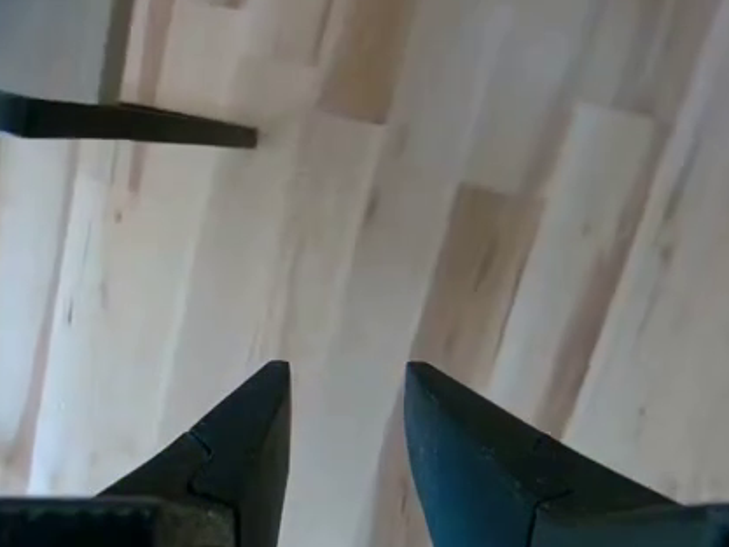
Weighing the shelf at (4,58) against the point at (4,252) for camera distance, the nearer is the shelf at (4,58).
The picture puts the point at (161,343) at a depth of 33.7 centimetres.
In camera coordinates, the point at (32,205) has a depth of 34.0 centimetres.
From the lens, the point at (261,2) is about 30.4 centimetres away.
